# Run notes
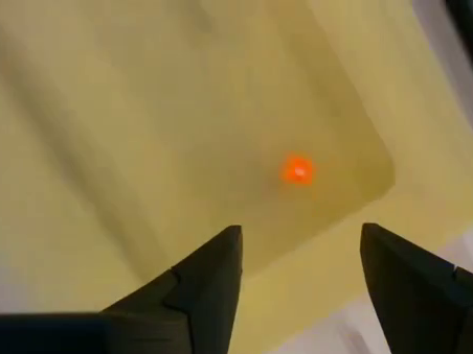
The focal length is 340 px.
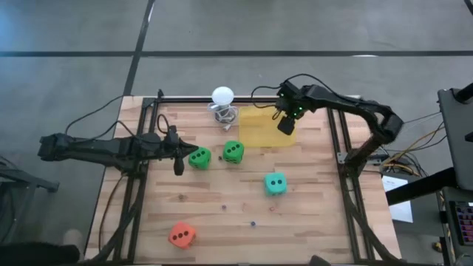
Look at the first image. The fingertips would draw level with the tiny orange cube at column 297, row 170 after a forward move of 107 mm.
